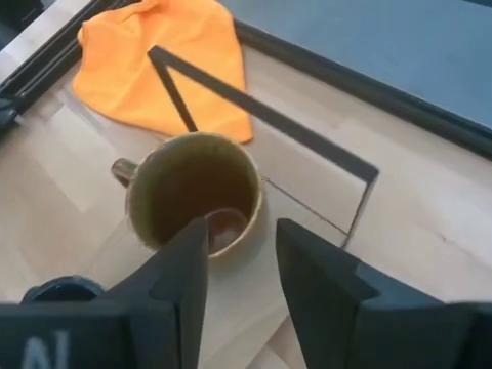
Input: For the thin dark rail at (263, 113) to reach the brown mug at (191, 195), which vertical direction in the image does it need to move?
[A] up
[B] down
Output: B
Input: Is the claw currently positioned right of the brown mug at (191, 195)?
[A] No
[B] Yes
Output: B
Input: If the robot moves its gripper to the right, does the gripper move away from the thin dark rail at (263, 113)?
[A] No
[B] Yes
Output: A
